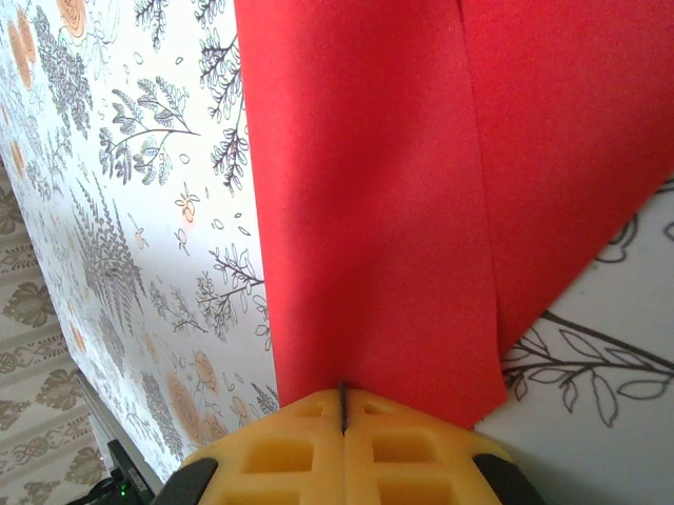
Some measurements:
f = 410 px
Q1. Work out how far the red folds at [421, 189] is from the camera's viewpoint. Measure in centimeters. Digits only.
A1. 6.2

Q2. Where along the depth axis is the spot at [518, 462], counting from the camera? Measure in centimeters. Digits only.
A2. 6.5

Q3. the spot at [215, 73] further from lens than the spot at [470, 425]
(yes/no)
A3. Yes

